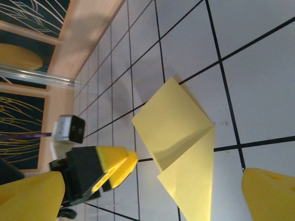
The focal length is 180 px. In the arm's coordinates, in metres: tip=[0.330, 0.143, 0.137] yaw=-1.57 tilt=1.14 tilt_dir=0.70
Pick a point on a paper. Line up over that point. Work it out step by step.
Paper: at (179, 138)
Where the gripper would land: (265, 172)
Error right in the image ≈ -0.101 m
Error up in the image ≈ 0.045 m
Image right, in the arm's axes = (cos(yaw), sin(yaw)) = (cos(-1.57), sin(-1.57)) = (0.001, -1.000)
Image up, in the arm's axes = (-sin(yaw), cos(yaw)) = (1.000, 0.001)
Move = error right × image right + error up × image up = -0.101 × (0.001, -1.000) + 0.045 × (1.000, 0.001) = (0.045, 0.101) m
Target = tip + move = (0.330, 0.143) + (0.045, 0.101) = (0.375, 0.244) m
Length of the move = √(0.045² + 0.101²) = 0.111 m
Lined up already (within 0.02 m)? 0.111 ≥ 0.02, so no
